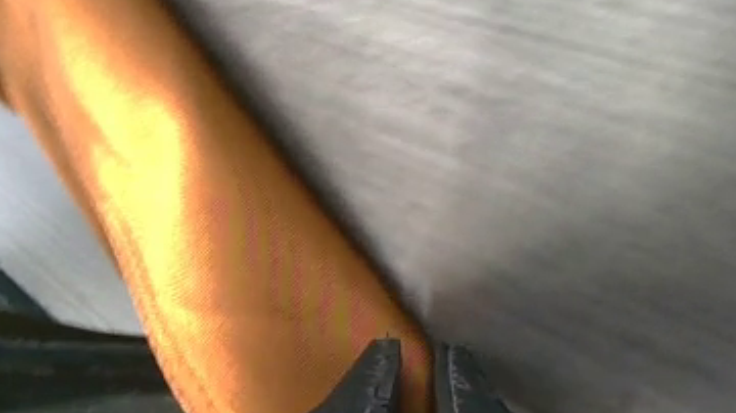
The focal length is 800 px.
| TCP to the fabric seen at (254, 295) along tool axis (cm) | 1.2 |
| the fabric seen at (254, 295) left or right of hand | left |
